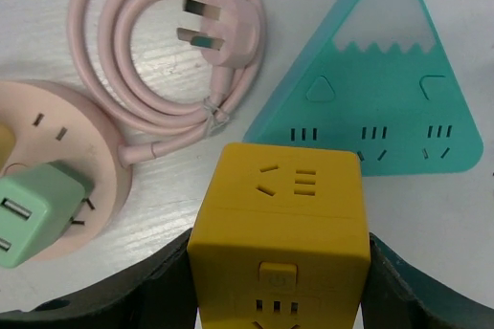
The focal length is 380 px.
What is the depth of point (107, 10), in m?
0.205
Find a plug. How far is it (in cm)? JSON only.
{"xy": [37, 199], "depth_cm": 16.2}
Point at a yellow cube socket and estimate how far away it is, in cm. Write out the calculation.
Pixel: (278, 247)
Edges: (190, 238), (369, 252)
Apparent size = sqrt((369 - 190)^2 + (252 - 238)^2) = 180 px
True size ≈ 5.6 cm
Distance from the camera = focal length * true size / apparent size = 380 * 5.6 / 180 = 11.8 cm
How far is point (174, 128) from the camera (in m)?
0.225
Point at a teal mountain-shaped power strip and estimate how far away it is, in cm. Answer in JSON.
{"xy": [370, 89], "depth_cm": 20.7}
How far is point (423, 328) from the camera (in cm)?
7.1
